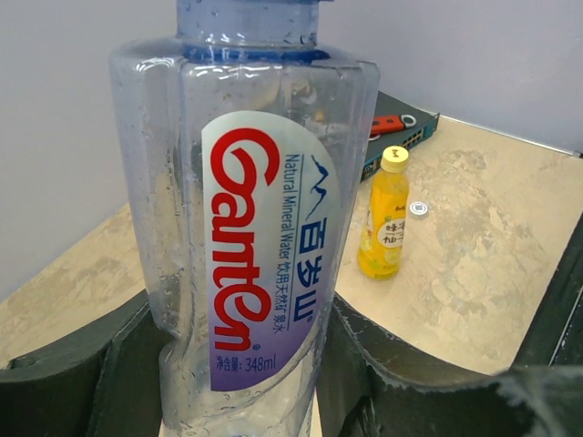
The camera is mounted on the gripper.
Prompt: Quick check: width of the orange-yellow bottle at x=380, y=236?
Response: 5 centimeters.

